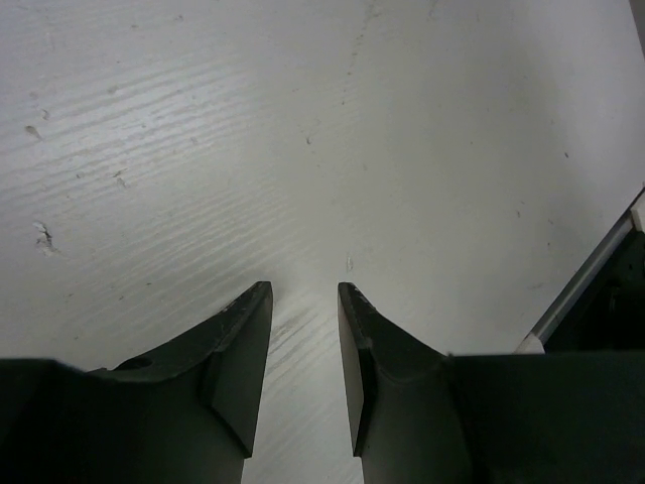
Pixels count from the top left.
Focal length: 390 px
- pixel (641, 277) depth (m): 0.349
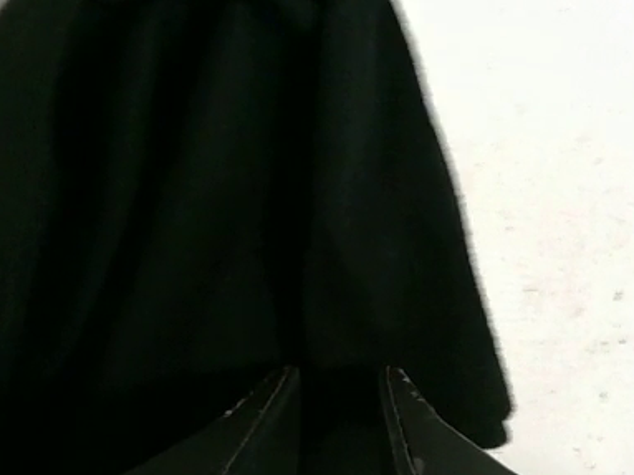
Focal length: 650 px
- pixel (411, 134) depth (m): 0.160
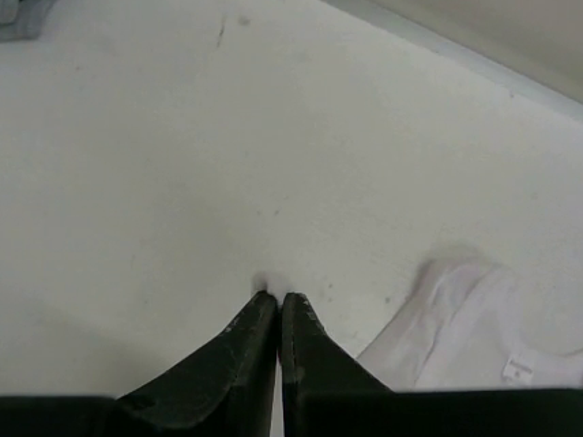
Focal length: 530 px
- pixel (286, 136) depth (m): 0.366
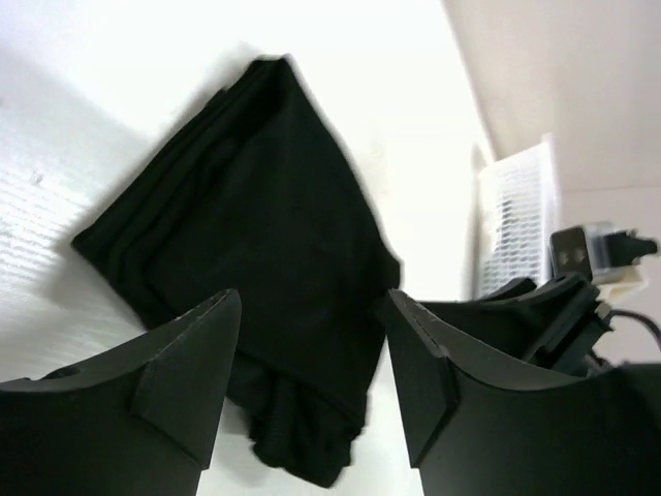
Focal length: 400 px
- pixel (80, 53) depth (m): 0.149
